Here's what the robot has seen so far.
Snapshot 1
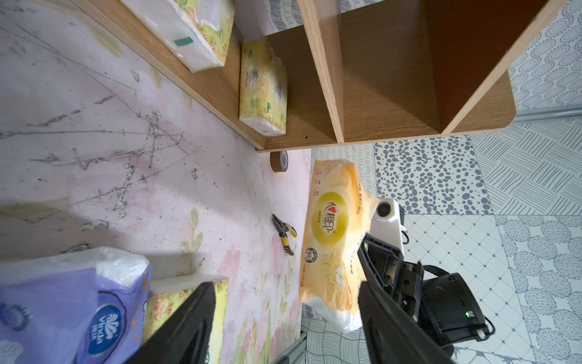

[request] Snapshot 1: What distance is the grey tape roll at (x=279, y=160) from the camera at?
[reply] About 18.6 in
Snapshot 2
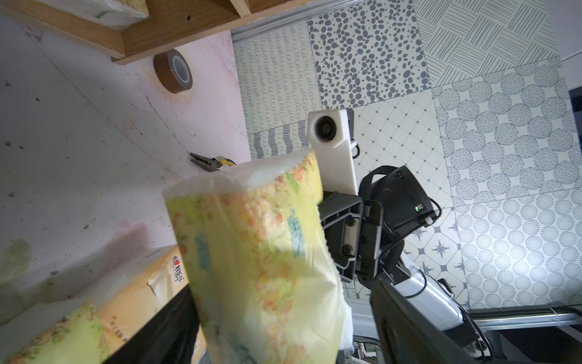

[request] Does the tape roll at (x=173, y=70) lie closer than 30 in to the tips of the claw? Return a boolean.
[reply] True
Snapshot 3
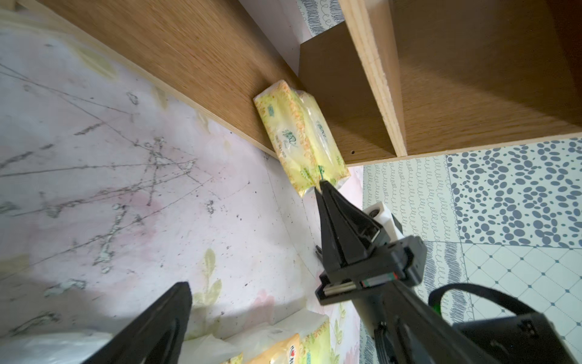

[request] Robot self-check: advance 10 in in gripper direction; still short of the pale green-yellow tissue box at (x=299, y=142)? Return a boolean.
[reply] False
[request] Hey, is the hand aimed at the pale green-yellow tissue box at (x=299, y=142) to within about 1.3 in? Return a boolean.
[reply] True
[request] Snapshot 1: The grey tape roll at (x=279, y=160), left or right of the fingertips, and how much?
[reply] Left by 0.7 in
